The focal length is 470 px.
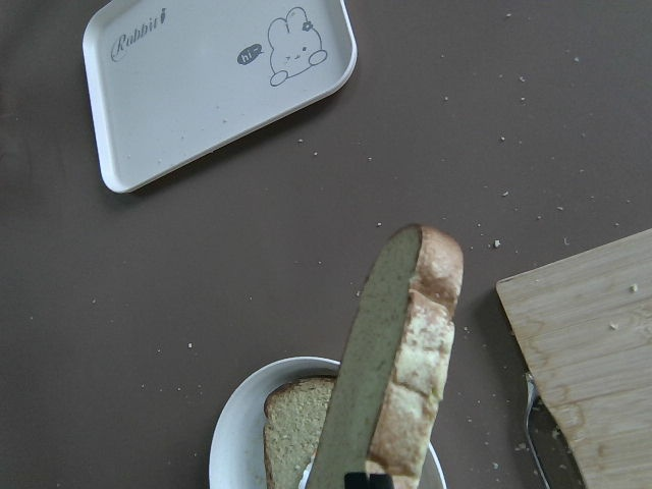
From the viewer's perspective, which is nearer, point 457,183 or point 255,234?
point 457,183

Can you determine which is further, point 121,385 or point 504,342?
point 121,385

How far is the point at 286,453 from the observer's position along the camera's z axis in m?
0.37

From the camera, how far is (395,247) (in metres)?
0.17

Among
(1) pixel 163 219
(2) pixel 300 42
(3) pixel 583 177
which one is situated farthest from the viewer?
(1) pixel 163 219

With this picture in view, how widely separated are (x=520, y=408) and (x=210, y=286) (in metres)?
0.28

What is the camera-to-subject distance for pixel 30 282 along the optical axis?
57.0cm

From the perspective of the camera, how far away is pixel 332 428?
0.16 meters

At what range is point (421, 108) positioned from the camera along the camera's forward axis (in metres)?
0.37

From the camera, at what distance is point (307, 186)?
0.41 metres

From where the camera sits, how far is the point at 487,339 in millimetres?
334

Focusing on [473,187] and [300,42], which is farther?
[300,42]

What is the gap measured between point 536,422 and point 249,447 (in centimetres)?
23.3

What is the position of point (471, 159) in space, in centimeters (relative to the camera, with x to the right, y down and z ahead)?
(10.7, -6.2, 34.9)

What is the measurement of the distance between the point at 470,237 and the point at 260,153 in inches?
8.05

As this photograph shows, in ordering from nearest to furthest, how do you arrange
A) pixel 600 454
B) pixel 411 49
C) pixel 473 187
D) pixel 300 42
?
1. pixel 600 454
2. pixel 473 187
3. pixel 411 49
4. pixel 300 42

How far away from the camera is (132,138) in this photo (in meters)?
0.51

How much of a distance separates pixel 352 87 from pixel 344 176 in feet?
0.25

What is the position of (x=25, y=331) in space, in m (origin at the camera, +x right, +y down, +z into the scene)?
(-0.363, 0.107, 0.566)

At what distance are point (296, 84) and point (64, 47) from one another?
351mm

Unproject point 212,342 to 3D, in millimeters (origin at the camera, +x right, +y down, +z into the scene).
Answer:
(-108, 94, 441)

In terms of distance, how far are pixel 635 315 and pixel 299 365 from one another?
0.23m

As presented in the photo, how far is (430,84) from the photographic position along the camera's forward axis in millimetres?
367
